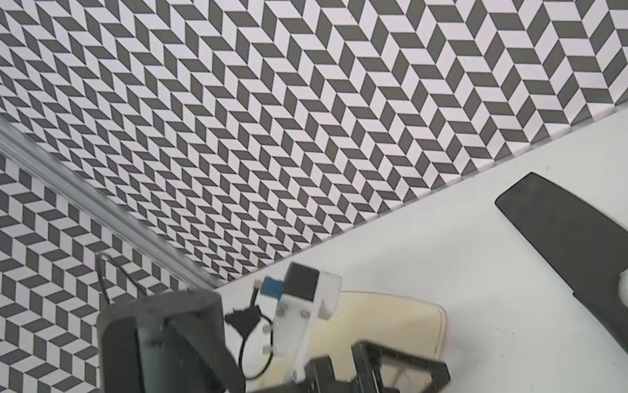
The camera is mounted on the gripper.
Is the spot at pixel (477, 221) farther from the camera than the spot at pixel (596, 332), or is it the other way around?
spot at pixel (477, 221)

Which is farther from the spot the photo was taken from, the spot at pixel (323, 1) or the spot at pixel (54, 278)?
spot at pixel (54, 278)

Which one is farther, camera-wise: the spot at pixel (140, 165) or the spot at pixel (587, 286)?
spot at pixel (140, 165)

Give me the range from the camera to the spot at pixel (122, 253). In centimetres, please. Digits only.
86.9

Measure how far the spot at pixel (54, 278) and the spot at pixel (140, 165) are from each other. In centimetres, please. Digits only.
23.3

